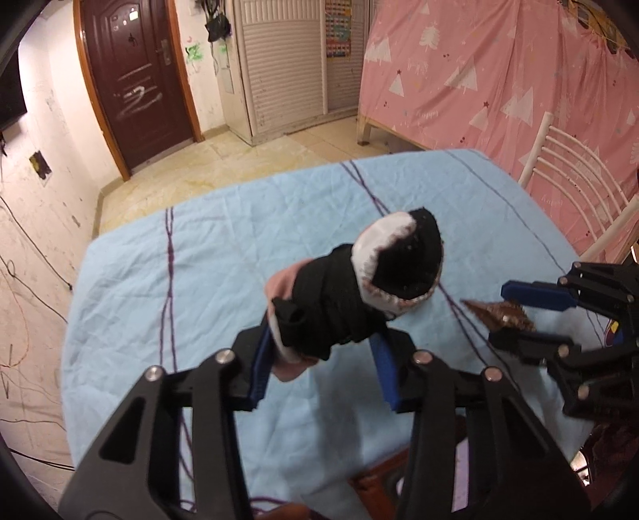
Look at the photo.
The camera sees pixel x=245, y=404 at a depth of six centimetres.
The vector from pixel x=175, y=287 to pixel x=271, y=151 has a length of one hundred eighty-one centimetres.
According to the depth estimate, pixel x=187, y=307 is sixteen centimetres from the camera.
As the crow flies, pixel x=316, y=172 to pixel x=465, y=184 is eighteen centimetres.
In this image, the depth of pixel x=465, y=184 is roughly twenty-five centimetres.
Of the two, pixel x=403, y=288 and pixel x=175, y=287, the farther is pixel x=175, y=287.
